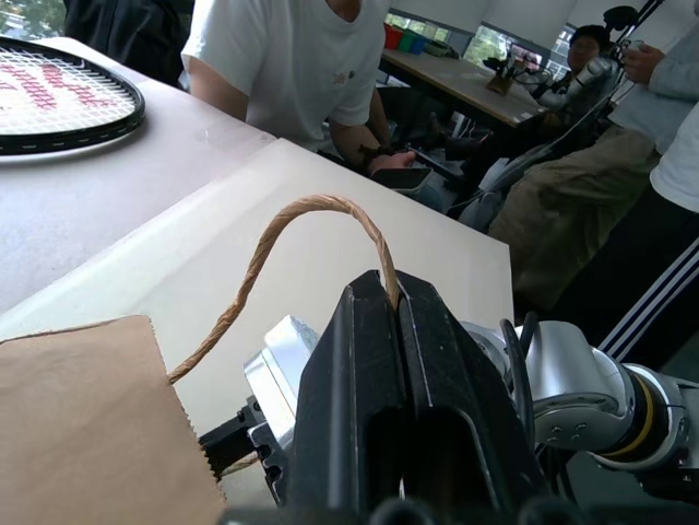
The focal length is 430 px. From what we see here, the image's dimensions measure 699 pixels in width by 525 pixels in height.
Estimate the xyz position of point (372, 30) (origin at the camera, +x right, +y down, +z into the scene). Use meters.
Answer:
(0.046, -0.472, 0.851)

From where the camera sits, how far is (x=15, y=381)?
0.136 metres

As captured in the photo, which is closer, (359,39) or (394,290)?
(394,290)

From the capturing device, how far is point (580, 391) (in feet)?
0.738

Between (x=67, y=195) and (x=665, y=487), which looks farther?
(x=67, y=195)

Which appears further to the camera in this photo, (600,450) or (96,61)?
(96,61)

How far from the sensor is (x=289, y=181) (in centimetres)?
54.4

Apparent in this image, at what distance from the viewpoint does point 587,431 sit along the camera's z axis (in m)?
0.241

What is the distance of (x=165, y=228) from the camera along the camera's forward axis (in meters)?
0.390

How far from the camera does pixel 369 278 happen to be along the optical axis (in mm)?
86

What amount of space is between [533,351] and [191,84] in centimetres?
66.2

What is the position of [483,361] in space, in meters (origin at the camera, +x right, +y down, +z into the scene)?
(0.021, 0.015, 0.068)

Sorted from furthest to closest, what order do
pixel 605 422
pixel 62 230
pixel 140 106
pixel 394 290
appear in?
pixel 140 106, pixel 62 230, pixel 605 422, pixel 394 290

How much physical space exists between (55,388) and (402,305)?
125 mm

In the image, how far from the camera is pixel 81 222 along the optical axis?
35.6 centimetres

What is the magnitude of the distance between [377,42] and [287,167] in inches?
18.51

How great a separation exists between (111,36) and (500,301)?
736 mm

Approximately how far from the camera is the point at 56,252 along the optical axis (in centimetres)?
32.2

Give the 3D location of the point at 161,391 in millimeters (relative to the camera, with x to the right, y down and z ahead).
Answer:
(-66, 44, 149)

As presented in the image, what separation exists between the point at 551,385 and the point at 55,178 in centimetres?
43.1

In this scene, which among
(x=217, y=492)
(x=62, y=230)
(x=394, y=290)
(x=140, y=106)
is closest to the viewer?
(x=394, y=290)

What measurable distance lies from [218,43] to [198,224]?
37.4cm

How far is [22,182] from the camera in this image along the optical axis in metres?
0.365
